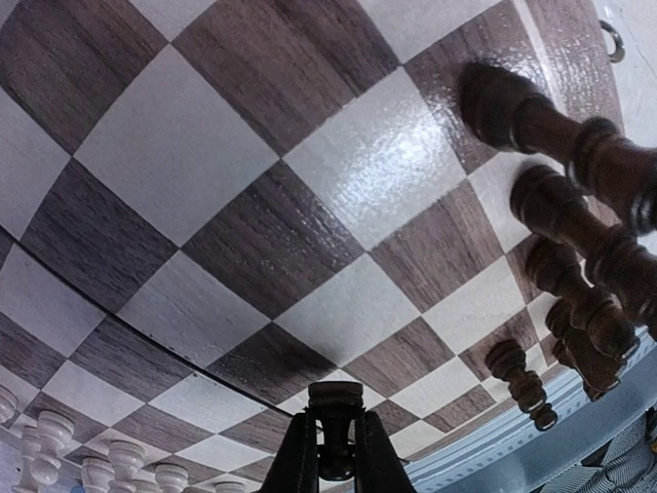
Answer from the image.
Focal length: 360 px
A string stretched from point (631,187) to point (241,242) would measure 72 millimeters.
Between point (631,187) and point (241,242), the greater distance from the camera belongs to point (241,242).
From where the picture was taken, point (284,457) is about 68 millimeters away.
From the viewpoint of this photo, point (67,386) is 93 millimeters away.
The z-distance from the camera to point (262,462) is 140 millimeters.
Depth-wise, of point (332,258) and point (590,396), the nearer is point (332,258).
